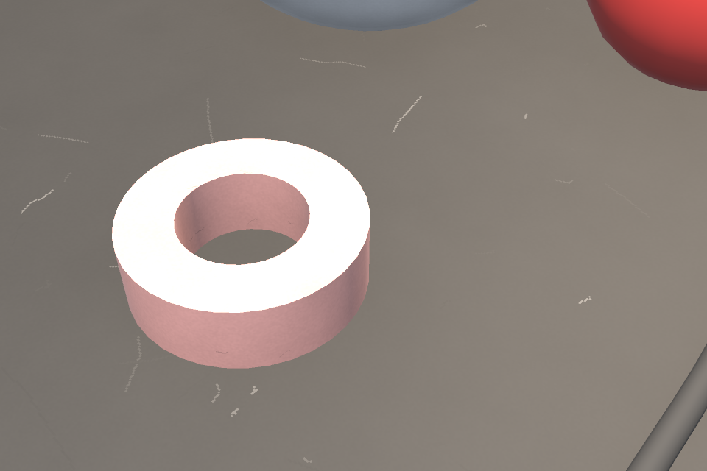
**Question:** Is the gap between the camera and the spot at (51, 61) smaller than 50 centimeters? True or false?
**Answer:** True

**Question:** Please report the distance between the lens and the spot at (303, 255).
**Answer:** Approx. 20.0 centimeters

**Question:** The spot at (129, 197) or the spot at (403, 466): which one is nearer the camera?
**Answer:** The spot at (403, 466)

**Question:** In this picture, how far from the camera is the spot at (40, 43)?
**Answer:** Approx. 30.1 centimeters

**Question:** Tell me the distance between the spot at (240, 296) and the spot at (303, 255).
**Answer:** Approx. 1.8 centimeters

